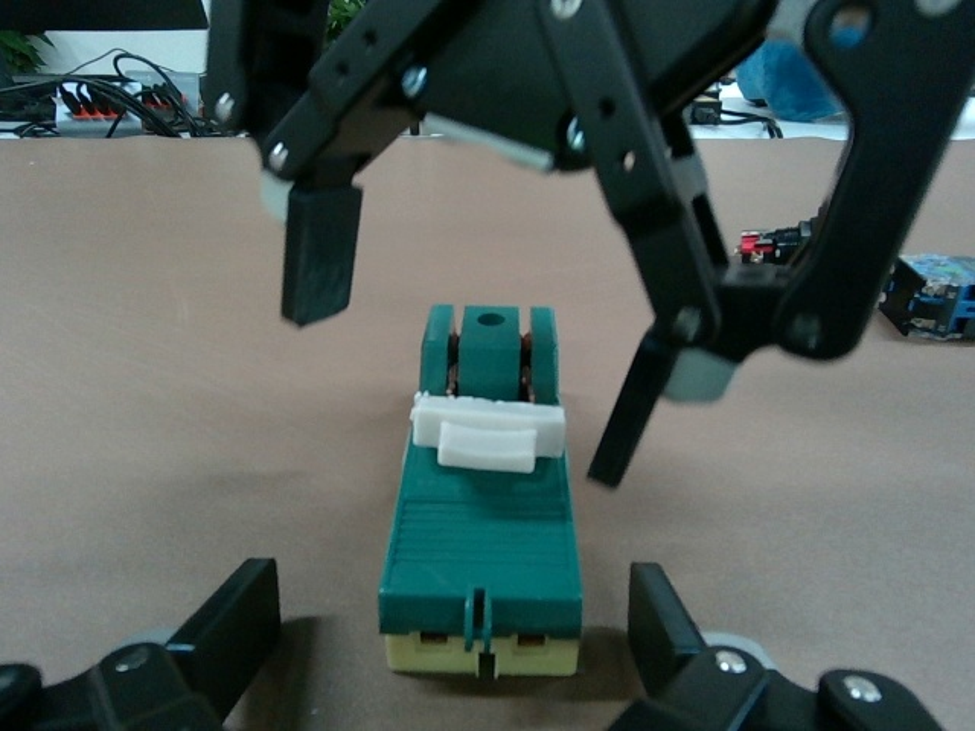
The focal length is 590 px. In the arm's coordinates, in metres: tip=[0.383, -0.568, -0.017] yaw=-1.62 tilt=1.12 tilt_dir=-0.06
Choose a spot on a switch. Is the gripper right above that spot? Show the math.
Switch: at (485, 526)
Going straight down, the gripper lands at: (455, 595)
Error right in the image ≈ 0.008 m
Error up in the image ≈ -0.008 m (measured parallel to the ground, though from here the point appears above the landing spot)
Image right, in the arm's axes = (cos(yaw), sin(yaw)) = (cos(-1.62), sin(-1.62)) = (-0.049, -0.999)
Image up, in the arm's axes = (-sin(yaw), cos(yaw)) = (0.999, -0.049)
Move = error right * image right + error up * image up = 0.008 * (-0.049, -0.999) + (-0.008) * (0.999, -0.049) = (-0.008, -0.008) m
Goal = tip + move = (0.383, -0.568) + (-0.008, -0.008) = (0.375, -0.576) m
Distance to move = sqrt((-0.008)^2 + (-0.008)^2) = 0.011 m
Lined up (within 0.02 m)? 0.011 < 0.02, so yes
